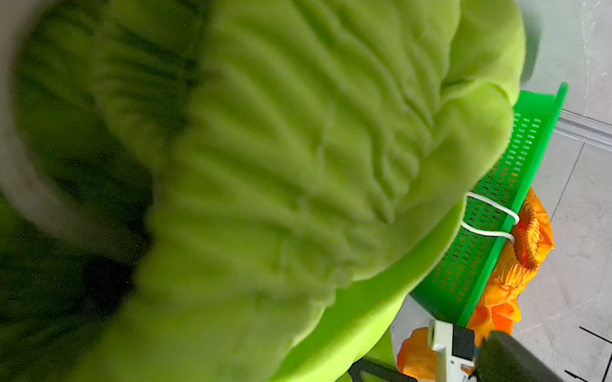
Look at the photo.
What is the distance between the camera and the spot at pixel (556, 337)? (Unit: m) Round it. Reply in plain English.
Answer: The z-distance from the camera to the spot at pixel (556, 337) is 0.75 m.
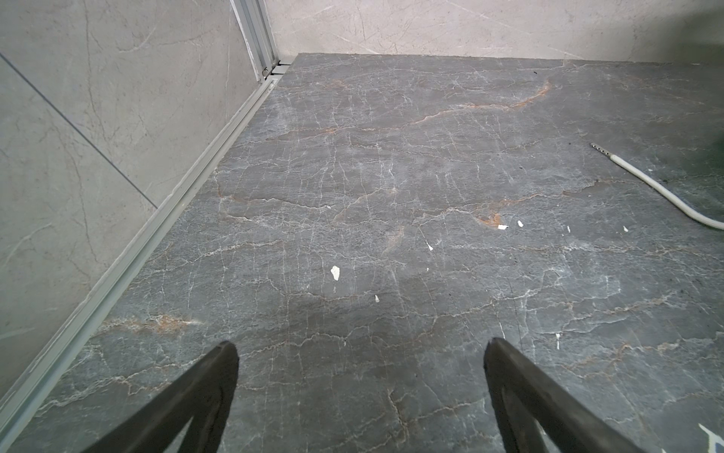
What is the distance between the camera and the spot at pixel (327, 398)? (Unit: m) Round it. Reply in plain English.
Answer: The z-distance from the camera to the spot at pixel (327, 398) is 0.14 m.
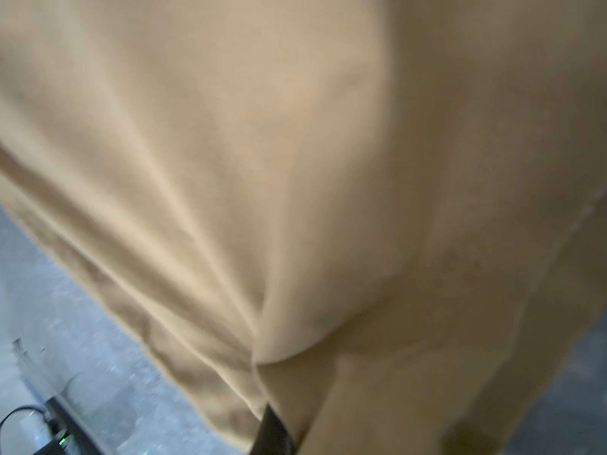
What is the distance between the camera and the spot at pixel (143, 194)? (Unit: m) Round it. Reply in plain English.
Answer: The z-distance from the camera to the spot at pixel (143, 194) is 0.11 m.
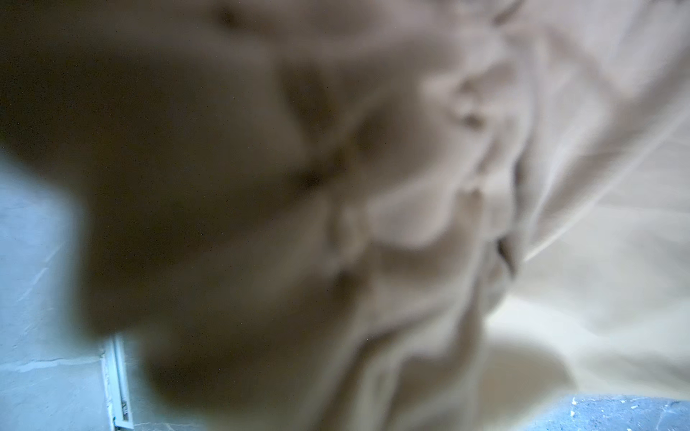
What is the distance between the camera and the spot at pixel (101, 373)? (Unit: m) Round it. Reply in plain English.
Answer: The z-distance from the camera to the spot at pixel (101, 373) is 0.31 m.
